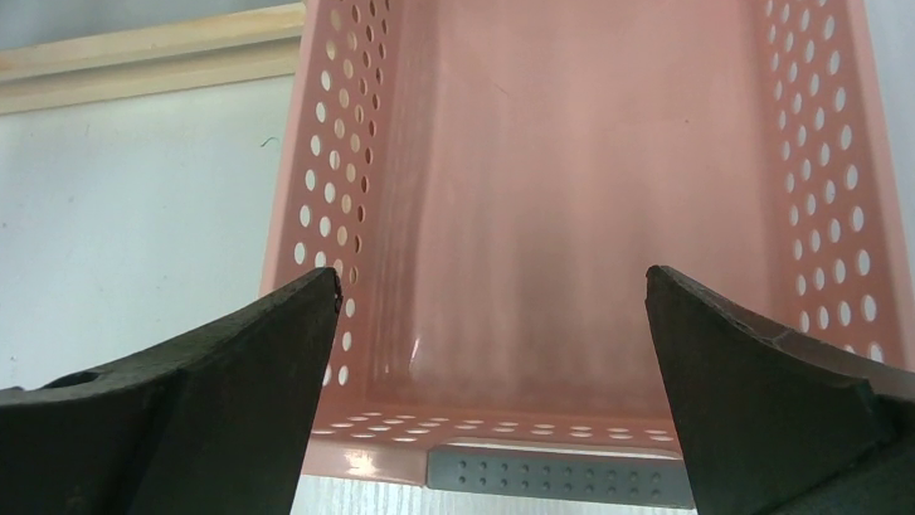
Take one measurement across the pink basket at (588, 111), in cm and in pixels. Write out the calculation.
Physical span ≈ 21.0 cm
Edge pixels: (275, 207), (888, 144)
Span in the image = sqrt((888 - 275)^2 + (207 - 144)^2) = 616 px
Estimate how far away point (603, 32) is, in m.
0.29
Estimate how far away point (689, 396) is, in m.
0.12
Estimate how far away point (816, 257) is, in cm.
20.9
